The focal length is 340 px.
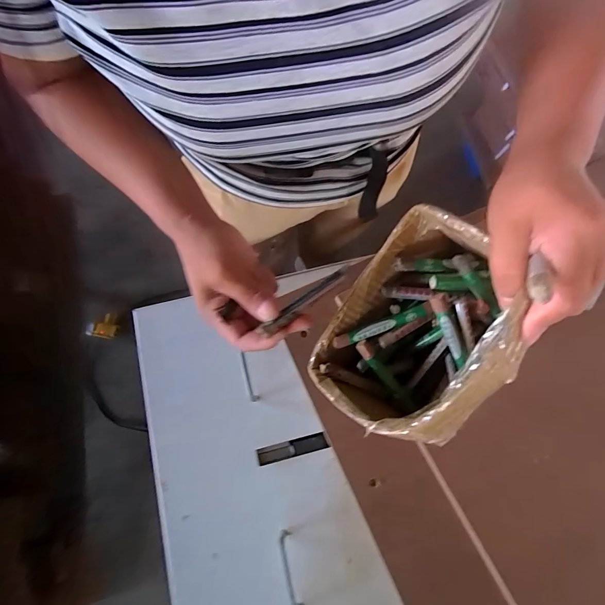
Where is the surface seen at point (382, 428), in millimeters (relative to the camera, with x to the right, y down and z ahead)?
(64, 101, 276)

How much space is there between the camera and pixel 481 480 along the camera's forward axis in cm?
52.8

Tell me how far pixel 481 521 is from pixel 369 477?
0.19m

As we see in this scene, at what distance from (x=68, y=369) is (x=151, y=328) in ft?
2.24

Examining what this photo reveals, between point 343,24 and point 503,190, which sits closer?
point 343,24

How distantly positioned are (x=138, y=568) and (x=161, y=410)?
0.80 metres

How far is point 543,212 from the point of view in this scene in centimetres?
21.6

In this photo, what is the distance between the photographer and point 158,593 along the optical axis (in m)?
1.02

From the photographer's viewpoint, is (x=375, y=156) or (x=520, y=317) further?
(x=375, y=156)

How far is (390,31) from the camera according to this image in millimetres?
200

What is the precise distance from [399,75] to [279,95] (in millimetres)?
78

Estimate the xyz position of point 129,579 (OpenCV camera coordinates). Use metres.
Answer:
(-0.478, 0.765, 0.953)

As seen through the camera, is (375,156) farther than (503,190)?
Yes

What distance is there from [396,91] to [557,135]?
124mm

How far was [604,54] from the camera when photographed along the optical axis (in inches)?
9.78

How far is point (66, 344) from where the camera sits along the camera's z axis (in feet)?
3.33

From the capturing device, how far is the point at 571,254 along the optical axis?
0.672 ft

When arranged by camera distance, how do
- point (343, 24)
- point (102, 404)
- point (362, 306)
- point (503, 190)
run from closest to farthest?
point (343, 24) < point (503, 190) < point (362, 306) < point (102, 404)

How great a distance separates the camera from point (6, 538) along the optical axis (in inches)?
22.06

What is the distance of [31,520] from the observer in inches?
24.28

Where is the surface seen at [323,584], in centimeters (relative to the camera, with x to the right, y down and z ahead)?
(2.8, 37.6, 46.0)

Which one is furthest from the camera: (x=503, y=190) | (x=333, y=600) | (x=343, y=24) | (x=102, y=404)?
(x=102, y=404)

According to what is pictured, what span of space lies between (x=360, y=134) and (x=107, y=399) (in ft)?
4.03
